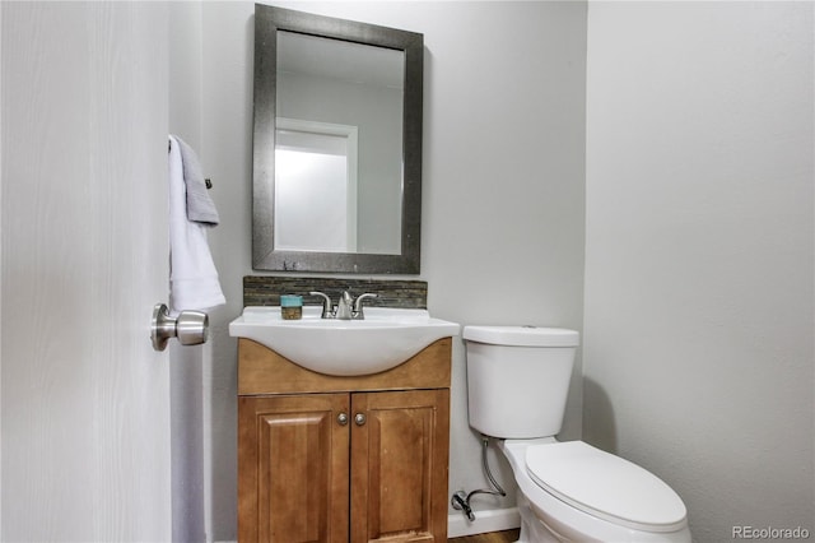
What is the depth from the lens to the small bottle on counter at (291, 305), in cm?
138.1
